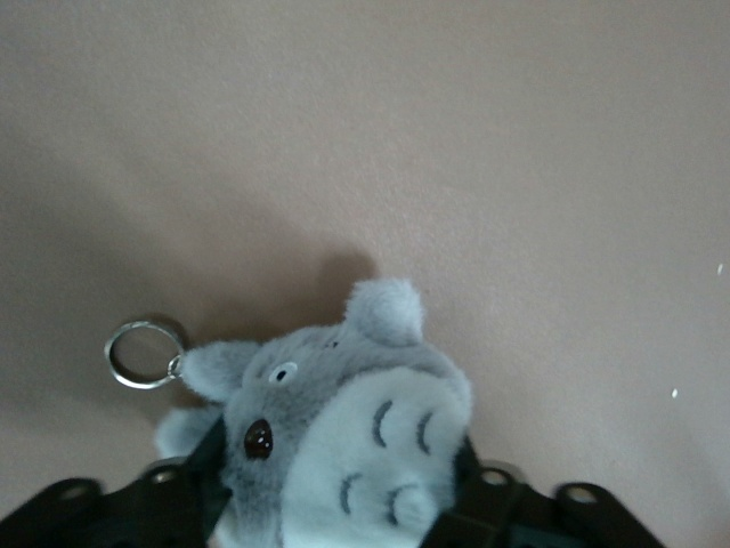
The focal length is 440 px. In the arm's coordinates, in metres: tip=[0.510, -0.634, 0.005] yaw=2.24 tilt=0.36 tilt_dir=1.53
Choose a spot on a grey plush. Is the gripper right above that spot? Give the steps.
Grey plush: pixel (343, 438)
Where the gripper would land: (337, 437)
Gap right in the picture ~ -0.008 m
Gap up in the picture ~ 0.035 m
Picture right, in the arm's axes = (cos(yaw), sin(yaw)) = (cos(2.24), sin(2.24)) = (-0.620, 0.784)
Picture up, in the arm's axes = (-sin(yaw), cos(yaw)) = (-0.784, -0.620)
Move = gap right * picture right + gap up * picture up = -0.008 * (-0.620, 0.784) + 0.035 * (-0.784, -0.620) = (-0.022, -0.028) m
Target = tip + move = (0.510, -0.634) + (-0.022, -0.028) = (0.488, -0.662) m
Distance to move = sqrt((-0.022)**2 + (-0.028)**2) = 0.036 m
Lined up (within 0.02 m)? 0.036 >= 0.02, so no
